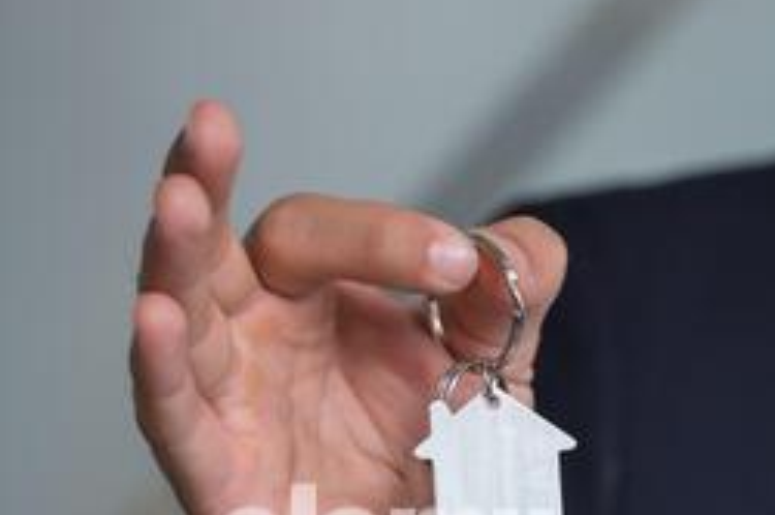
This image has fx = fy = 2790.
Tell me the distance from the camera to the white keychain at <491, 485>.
62.6 cm

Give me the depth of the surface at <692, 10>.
91.8 cm

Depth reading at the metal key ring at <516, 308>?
64.6 cm

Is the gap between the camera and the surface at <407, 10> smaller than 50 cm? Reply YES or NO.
NO

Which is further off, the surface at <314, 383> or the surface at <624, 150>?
the surface at <624, 150>

